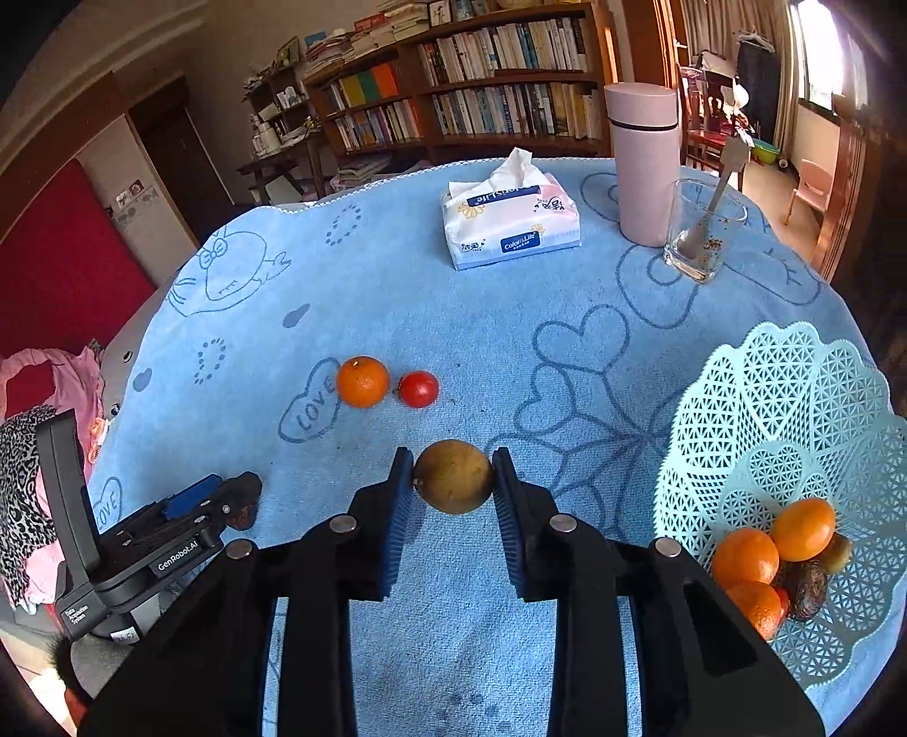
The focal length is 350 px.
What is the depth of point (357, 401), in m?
0.246
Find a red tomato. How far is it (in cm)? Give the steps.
Position in the image: (417, 387)
Edges: (398, 389), (439, 389)
Size in pixels = 439 - 398 = 41 px
Real size ~ 2.8 cm
Distance = focal length * real size / size in pixels = 350 * 2.8 / 41 = 23.9 cm
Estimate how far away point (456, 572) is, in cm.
17.4
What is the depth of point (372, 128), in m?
1.505
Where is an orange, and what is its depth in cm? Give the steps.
Position in the image: (363, 380)
Edges: (335, 382), (389, 382)
Size in pixels = 389 - 335 = 54 px
Real size ~ 4.0 cm
Distance = focal length * real size / size in pixels = 350 * 4.0 / 54 = 25.9 cm
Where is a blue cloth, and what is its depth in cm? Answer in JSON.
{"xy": [568, 356], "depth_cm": 23.8}
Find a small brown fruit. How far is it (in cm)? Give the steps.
Position in the image: (452, 474)
Edges: (437, 509), (470, 444)
Size in pixels = sqrt((470 - 437)**2 + (509 - 444)**2) = 73 px
Real size ~ 2.7 cm
Distance = focal length * real size / size in pixels = 350 * 2.7 / 73 = 12.9 cm
